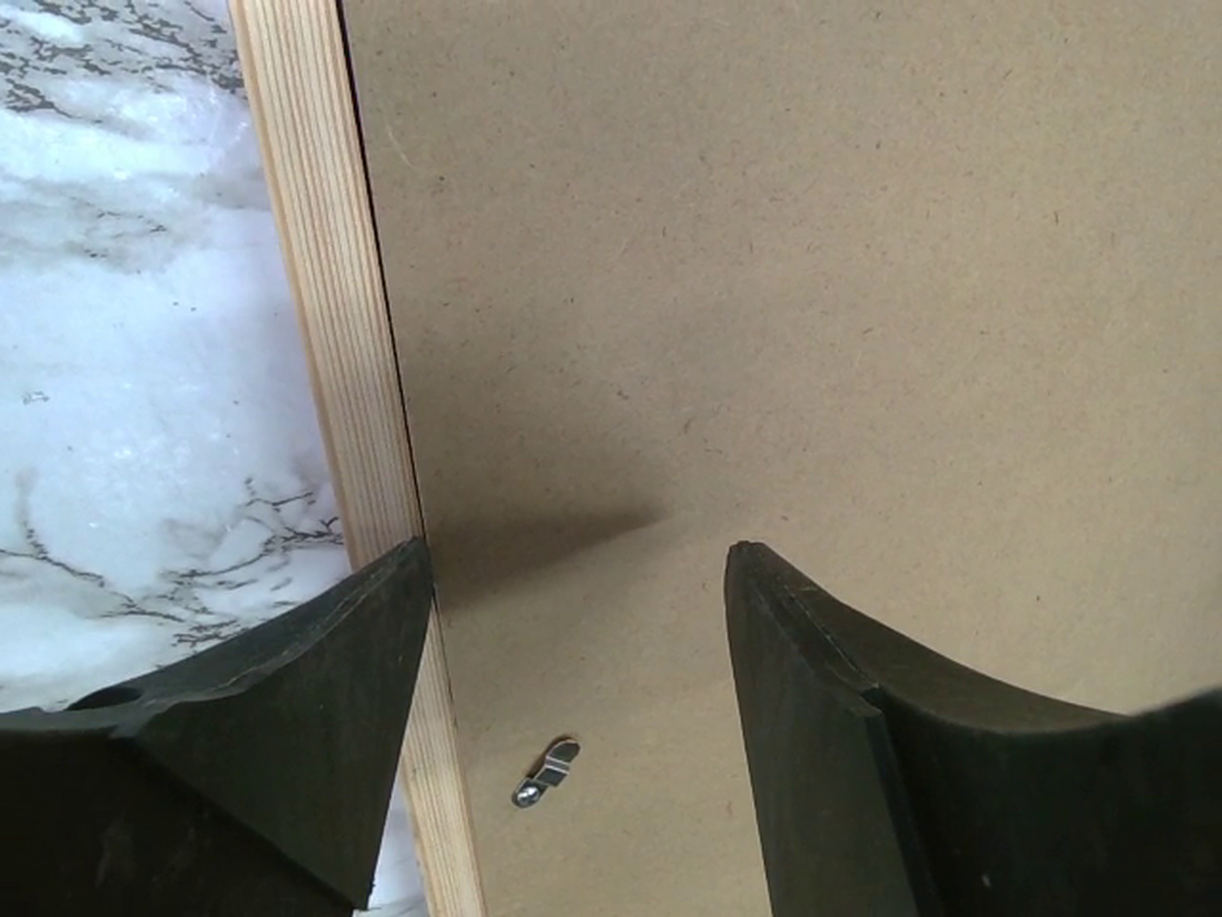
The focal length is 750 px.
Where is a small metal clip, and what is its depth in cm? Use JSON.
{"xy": [548, 774], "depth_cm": 20.2}
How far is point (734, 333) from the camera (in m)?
0.172
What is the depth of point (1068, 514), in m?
0.238
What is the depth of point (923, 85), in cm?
16.5
